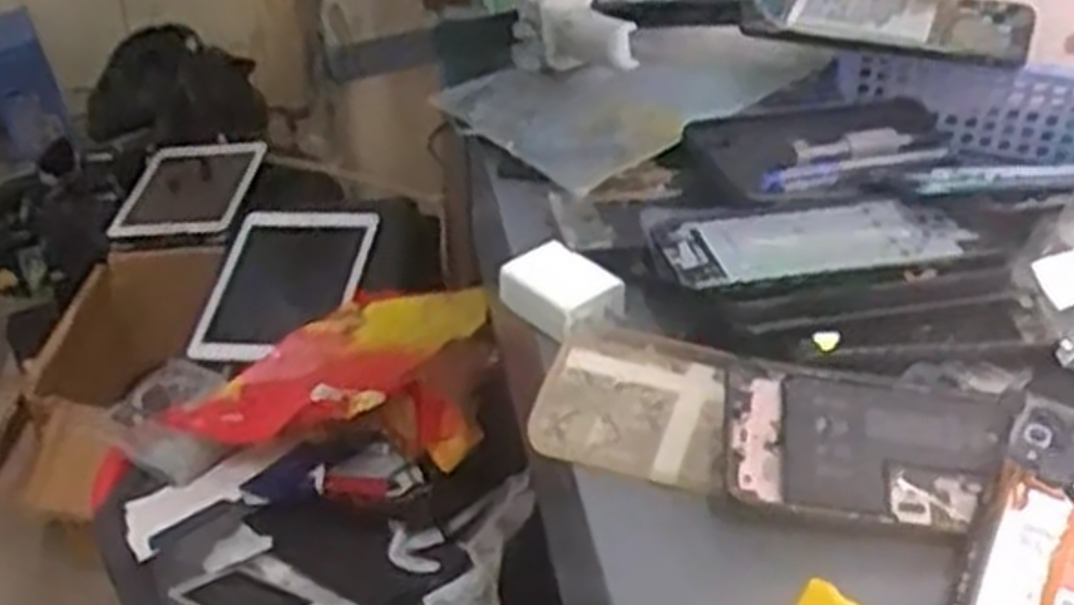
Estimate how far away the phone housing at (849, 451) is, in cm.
54.3
